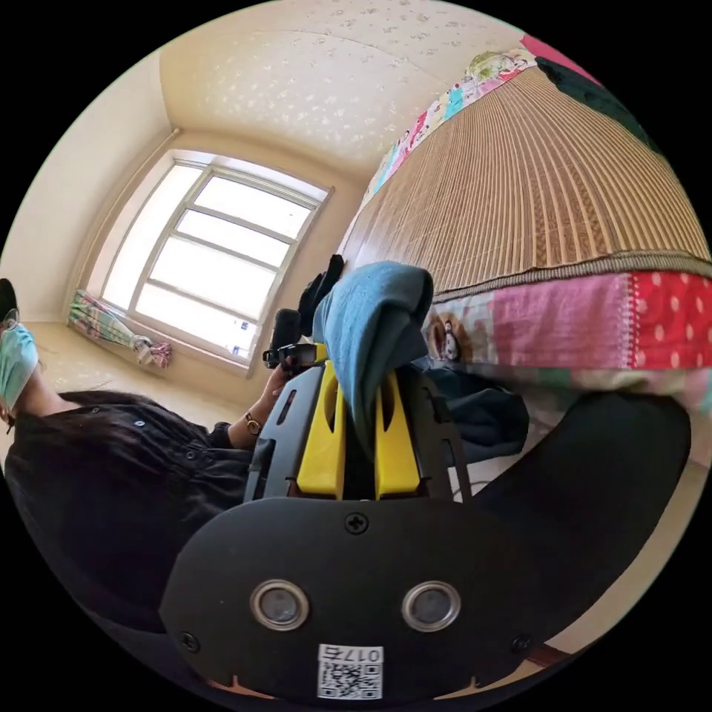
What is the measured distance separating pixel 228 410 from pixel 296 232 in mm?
1579

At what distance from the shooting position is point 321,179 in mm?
1384

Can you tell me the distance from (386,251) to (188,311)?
1745 mm

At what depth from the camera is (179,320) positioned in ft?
4.458

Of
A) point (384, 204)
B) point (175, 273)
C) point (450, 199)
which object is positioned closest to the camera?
point (450, 199)

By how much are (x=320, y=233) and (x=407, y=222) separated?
1.404m

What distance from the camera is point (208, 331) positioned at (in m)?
1.445

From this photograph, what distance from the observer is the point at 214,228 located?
53.42 inches

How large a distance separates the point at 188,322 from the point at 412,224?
5.957ft

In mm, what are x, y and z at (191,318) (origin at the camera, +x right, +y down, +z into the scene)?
(-1331, -371, 1393)

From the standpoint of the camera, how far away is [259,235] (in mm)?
1496

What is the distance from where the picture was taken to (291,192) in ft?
4.841

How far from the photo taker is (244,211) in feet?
4.684

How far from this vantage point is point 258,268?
1532 millimetres

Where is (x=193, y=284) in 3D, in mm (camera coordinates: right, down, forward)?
(-1339, -662, 1368)

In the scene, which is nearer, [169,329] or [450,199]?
[450,199]

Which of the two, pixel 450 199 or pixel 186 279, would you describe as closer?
pixel 450 199

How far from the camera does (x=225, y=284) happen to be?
145.9 cm

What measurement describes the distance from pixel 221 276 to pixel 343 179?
1.366 m

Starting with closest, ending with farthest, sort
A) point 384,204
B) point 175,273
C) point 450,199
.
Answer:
point 450,199 < point 384,204 < point 175,273

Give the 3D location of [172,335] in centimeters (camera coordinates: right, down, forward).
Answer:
(-149.3, -23.1, 132.8)

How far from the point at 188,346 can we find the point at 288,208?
1478mm

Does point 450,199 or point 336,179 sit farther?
point 336,179
